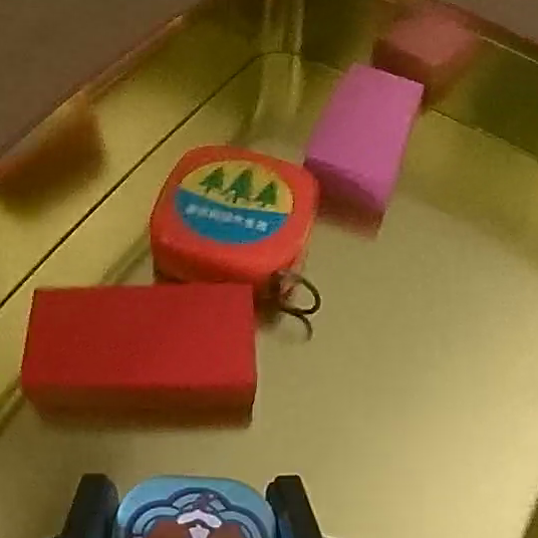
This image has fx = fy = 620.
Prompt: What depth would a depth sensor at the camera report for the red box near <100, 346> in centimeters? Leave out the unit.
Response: 14.9

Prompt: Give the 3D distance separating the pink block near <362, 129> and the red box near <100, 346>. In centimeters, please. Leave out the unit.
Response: 10.9

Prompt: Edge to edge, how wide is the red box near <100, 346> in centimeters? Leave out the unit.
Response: 3.2

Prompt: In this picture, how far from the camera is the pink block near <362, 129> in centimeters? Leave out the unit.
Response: 18.6

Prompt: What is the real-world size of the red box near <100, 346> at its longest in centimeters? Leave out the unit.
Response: 5.6

